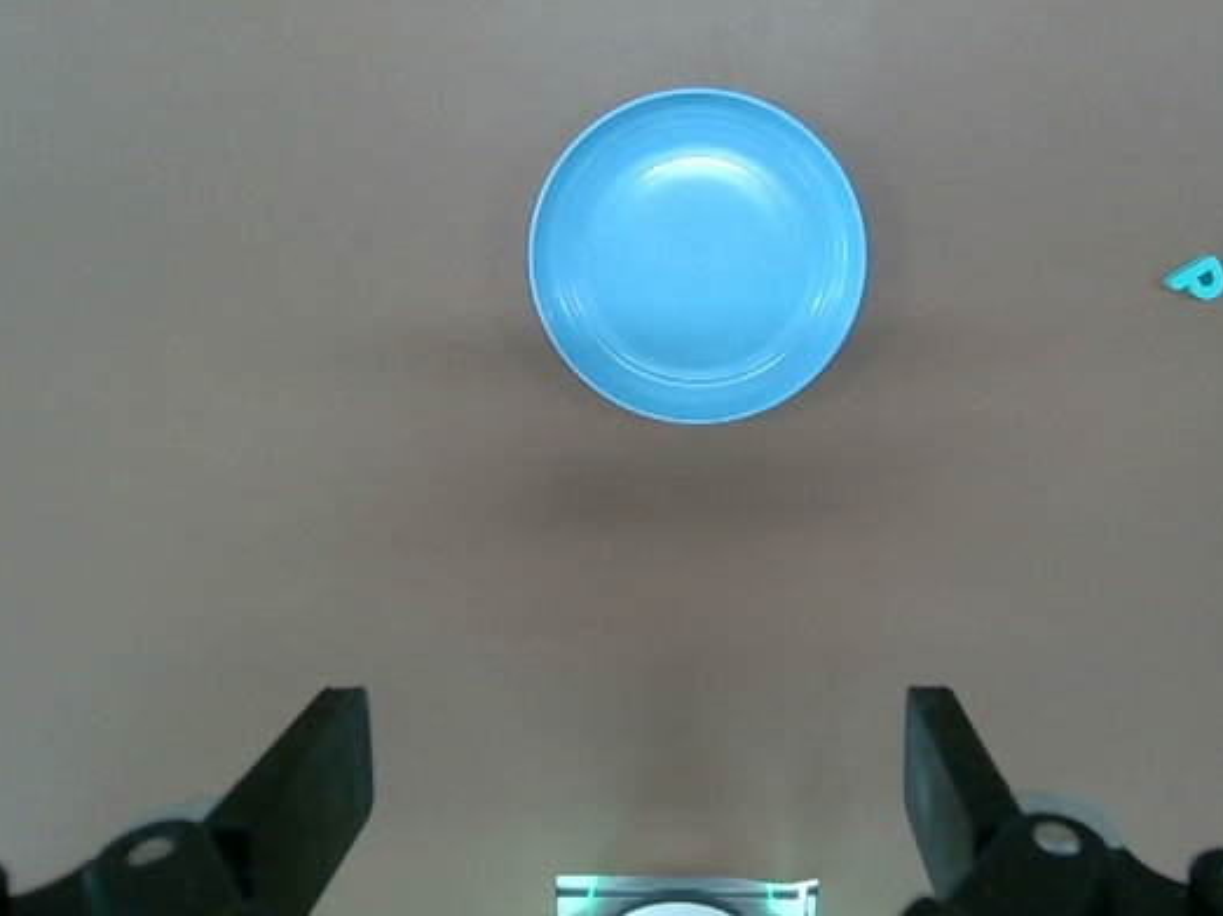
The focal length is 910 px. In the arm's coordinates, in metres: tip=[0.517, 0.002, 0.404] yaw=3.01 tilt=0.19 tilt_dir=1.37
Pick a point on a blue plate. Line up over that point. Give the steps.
Blue plate: at (697, 256)
Spot straight below the gripper: (688, 282)
Error right in the image ≈ 0.006 m
Error up in the image ≈ 0.016 m
Image right, in the arm's axes = (cos(yaw), sin(yaw)) = (cos(3.01), sin(3.01)) = (-0.991, 0.131)
Image up, in the arm's axes = (-sin(yaw), cos(yaw)) = (-0.131, -0.991)
Move = error right × image right + error up × image up = 0.006 × (-0.991, 0.131) + 0.016 × (-0.131, -0.991) = (-0.008, -0.015) m
New position = tip + move = (0.517, 0.002) + (-0.008, -0.015) = (0.509, -0.013) m
Length of the move = √((-0.008)² + (-0.015)²) = 0.017 m
Already lined up (within 0.02 m)? 0.017 < 0.02, so yes
